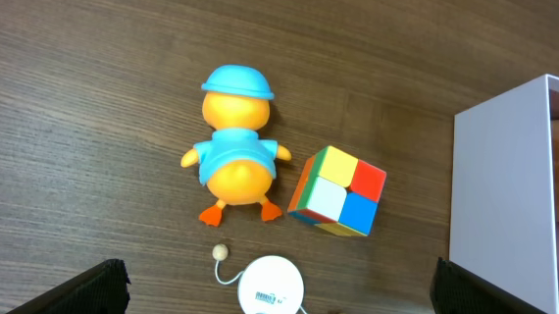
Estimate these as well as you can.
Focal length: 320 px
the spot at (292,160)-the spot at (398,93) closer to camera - The spot at (292,160).
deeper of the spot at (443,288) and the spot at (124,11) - The spot at (124,11).
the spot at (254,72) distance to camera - 23.4 cm.
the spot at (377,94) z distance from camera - 31.0 cm.
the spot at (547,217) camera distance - 20.6 cm.
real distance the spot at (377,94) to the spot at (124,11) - 23.8 cm.
